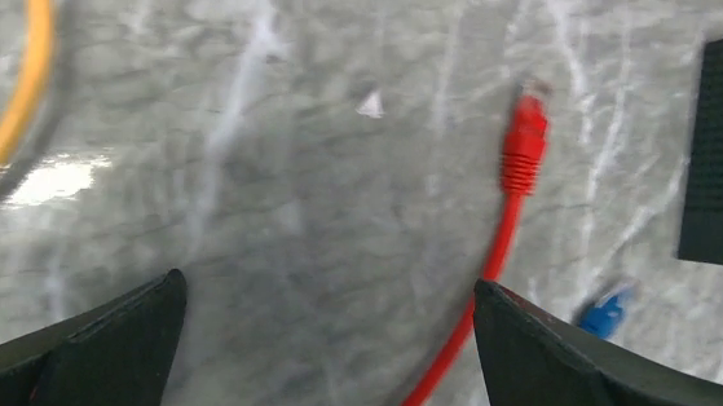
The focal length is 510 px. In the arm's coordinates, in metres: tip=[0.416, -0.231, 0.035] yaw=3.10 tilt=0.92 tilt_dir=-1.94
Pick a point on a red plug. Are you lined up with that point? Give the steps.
Red plug: at (523, 153)
Spot straight below the gripper: (306, 280)
Gap right in the picture ≈ 0.078 m
Gap up in the picture ≈ 0.044 m
Picture right, in the arm's axes = (cos(yaw), sin(yaw)) = (cos(3.10), sin(3.10)) = (-0.999, 0.042)
Picture up, in the arm's axes = (-sin(yaw), cos(yaw)) = (-0.042, -0.999)
Move = gap right · picture right + gap up · picture up = 0.078 · (-0.999, 0.042) + 0.044 · (-0.042, -0.999) = (-0.080, -0.041) m
Target = tip + move = (0.416, -0.231) + (-0.080, -0.041) = (0.336, -0.272) m
Distance to move = √((-0.080)² + (-0.041)²) = 0.090 m
Lined up (within 0.02 m)? 0.090 ≥ 0.02, so no
